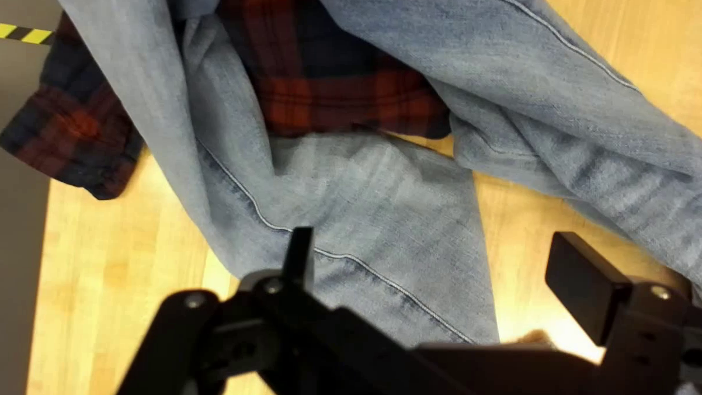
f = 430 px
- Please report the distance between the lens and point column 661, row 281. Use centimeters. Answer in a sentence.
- I'd estimate 35.4 cm.
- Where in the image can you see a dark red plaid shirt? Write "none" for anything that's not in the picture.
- column 330, row 99
